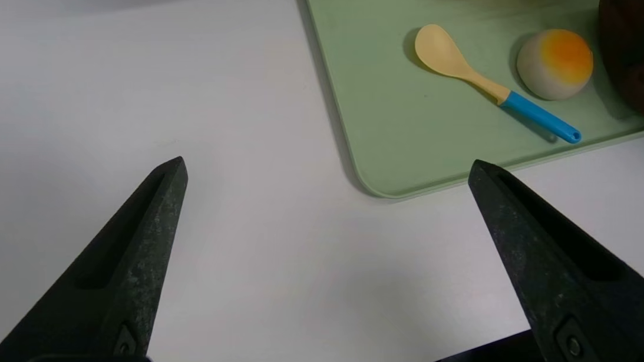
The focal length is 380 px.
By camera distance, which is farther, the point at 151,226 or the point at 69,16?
the point at 69,16

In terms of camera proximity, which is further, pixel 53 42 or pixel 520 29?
pixel 520 29

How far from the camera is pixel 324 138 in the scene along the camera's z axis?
13.44 inches

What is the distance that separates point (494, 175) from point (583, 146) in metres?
0.331

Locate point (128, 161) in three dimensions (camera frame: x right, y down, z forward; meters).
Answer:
(-0.164, -0.016, 0.311)

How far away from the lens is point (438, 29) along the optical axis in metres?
0.364

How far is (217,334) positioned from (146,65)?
9.39 inches

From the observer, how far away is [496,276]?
34.5 cm

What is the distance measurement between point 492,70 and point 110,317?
394mm

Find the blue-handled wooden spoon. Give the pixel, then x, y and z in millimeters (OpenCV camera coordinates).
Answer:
[490,87], at (156, -87, 362)

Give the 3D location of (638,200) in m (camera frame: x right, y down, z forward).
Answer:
(0.305, 0.019, 0.380)

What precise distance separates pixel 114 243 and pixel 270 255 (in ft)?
0.792

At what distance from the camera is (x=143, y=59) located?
1.076 ft

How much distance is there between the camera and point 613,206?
1.229 feet

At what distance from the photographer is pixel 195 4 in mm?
344

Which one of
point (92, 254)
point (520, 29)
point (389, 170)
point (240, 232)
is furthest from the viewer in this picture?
point (520, 29)

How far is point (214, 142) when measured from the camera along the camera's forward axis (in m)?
0.325

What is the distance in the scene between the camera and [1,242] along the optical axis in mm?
285
